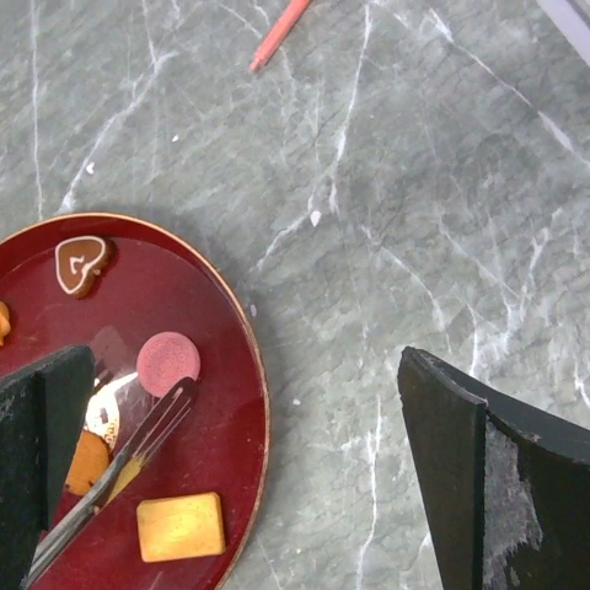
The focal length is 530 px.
Q1. Is the pink round more than 80 millimetres in width? (Y/N)
A1. N

Q2. distance the pink round at [166, 361] and the red plate at [159, 291]
[mm]
A2. 53 millimetres

Q3. Please report the distance between the lens and the pink round. [mm]
A3. 360 millimetres

